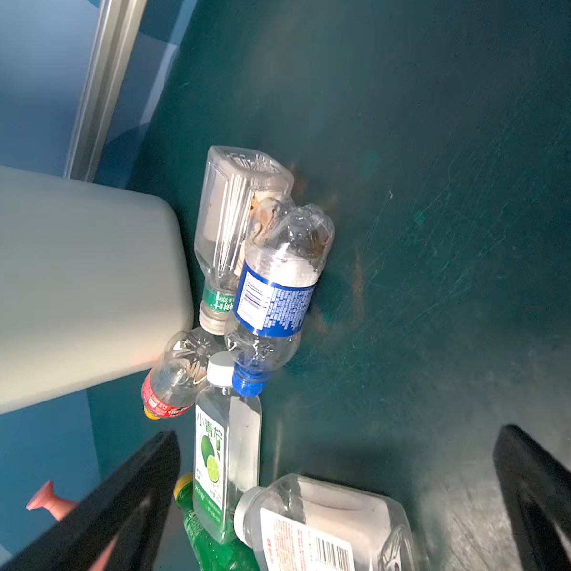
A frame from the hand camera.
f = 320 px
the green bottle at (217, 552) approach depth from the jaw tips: 95 mm.
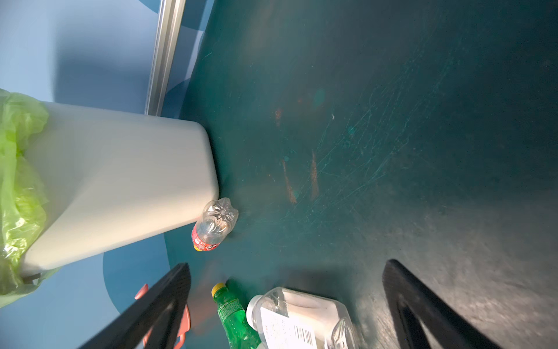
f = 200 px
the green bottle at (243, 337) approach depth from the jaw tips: 96 mm.
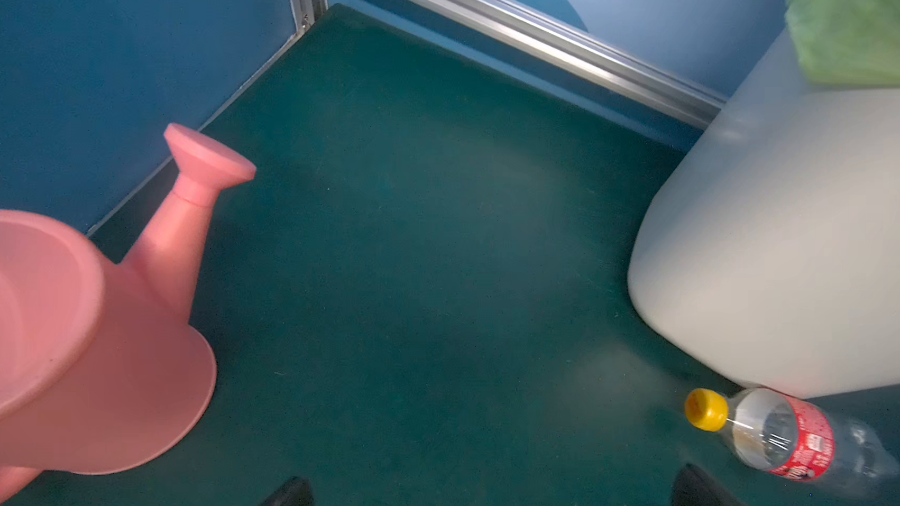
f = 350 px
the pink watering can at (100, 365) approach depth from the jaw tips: 62 mm.
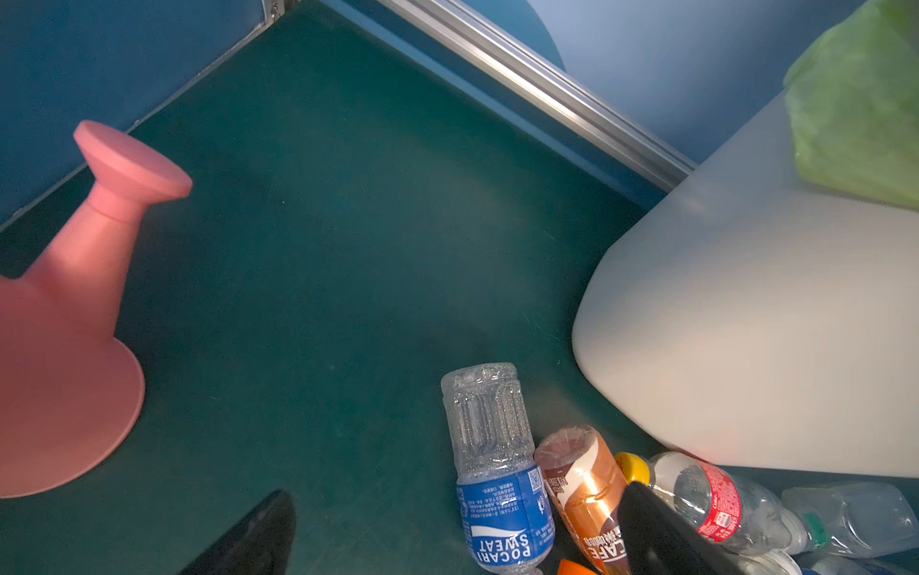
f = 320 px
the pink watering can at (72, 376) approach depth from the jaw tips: 70 mm.
